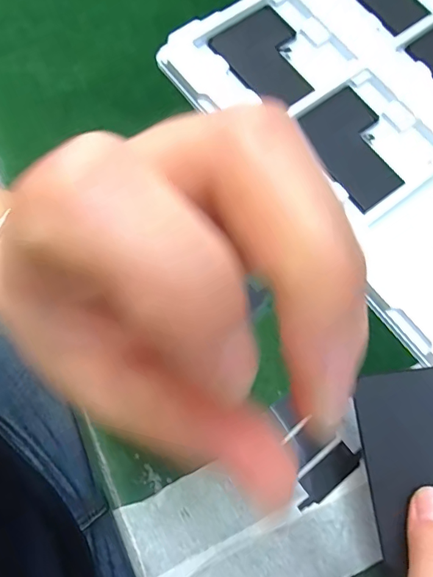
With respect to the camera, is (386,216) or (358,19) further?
(358,19)

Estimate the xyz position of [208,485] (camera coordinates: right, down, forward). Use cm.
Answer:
(-0.5, 12.2, 26.6)

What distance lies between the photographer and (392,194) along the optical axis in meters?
0.312

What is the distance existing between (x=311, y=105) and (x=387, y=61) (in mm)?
78

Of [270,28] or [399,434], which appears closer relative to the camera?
[399,434]

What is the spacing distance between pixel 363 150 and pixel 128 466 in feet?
0.914

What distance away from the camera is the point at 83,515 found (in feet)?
1.436

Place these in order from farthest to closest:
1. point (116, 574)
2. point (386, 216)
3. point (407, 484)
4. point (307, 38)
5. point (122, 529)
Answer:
point (116, 574)
point (307, 38)
point (386, 216)
point (122, 529)
point (407, 484)

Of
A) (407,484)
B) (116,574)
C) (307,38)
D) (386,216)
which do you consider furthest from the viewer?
(116,574)

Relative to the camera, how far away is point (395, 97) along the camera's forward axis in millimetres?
339

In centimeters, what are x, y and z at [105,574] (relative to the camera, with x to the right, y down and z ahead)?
(-11.4, 29.4, 44.2)

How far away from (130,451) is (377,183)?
25.3cm

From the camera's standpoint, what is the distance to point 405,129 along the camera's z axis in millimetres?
333

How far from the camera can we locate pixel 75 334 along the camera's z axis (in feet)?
0.306

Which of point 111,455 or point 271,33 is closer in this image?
point 111,455

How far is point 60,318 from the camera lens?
90 millimetres

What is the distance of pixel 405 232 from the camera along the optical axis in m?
0.306

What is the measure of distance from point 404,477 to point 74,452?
37.2 centimetres

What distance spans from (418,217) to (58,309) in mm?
290

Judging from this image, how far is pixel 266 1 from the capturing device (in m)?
0.356

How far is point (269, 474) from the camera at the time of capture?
7.9 cm

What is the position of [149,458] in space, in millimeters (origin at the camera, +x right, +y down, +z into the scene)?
(-42, 106, 269)
